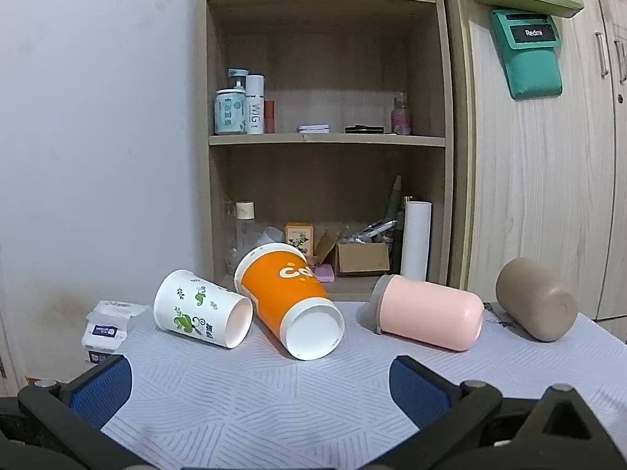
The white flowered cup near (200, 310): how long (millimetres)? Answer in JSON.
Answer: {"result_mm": 101}
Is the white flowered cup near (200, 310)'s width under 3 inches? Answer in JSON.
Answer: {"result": true}
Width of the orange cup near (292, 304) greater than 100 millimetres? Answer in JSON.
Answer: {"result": false}
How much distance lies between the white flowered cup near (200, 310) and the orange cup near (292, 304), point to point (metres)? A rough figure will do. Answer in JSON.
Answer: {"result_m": 0.09}
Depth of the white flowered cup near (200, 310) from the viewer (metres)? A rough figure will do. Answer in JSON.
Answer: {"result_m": 0.38}
